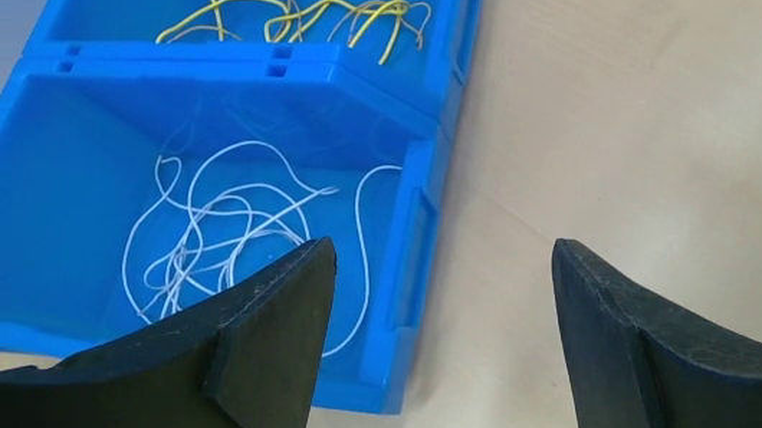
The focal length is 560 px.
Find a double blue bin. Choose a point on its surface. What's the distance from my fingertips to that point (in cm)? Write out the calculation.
Where the fingertips would meet: pixel (442, 248), depth ≈ 14.9 cm
Double blue bin: pixel (433, 129), depth ≈ 30.6 cm
Forward = object depth - fingertip depth = 30.6 - 14.9 = 15.7 cm
Right of the fingertips ≈ -1.1 cm
Down from the fingertips ≈ -4.8 cm
Total distance = sqrt(forward^2 + right^2 + down^2) = sqrt(15.7^2 + (-1.1)^2 + (-4.8)^2) = 16.5 cm
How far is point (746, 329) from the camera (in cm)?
28.6
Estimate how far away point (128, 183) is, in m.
0.38
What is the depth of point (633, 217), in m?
0.32
